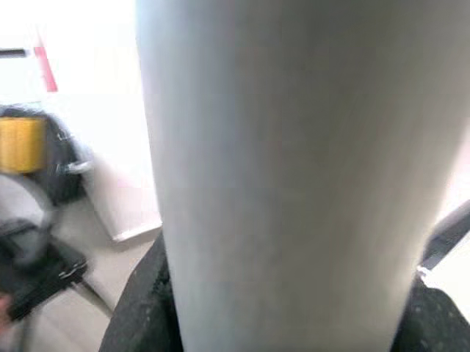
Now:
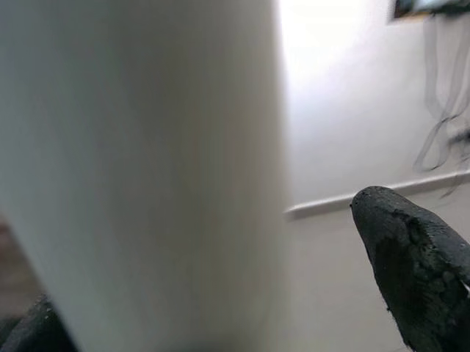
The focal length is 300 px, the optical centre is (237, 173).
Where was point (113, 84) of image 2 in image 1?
out of view
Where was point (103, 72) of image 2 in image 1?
out of view
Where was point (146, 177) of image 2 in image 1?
out of view
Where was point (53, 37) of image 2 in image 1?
out of view
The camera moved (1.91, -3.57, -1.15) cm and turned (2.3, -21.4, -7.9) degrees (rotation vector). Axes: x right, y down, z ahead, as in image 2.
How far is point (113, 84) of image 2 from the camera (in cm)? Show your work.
Match in image 1: out of view, so can't triangulate
Depth by eye ≈ 4.0 cm
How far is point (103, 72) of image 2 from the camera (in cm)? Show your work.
Match in image 1: out of view, so can't triangulate
Depth by eye ≈ 4.0 cm
